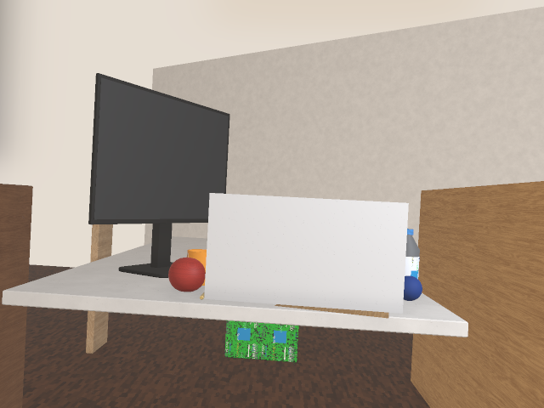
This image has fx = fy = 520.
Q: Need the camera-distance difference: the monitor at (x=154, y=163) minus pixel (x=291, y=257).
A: around 0.304m
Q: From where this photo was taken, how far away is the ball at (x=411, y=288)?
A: around 1.177m
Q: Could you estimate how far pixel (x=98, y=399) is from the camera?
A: around 2.151m
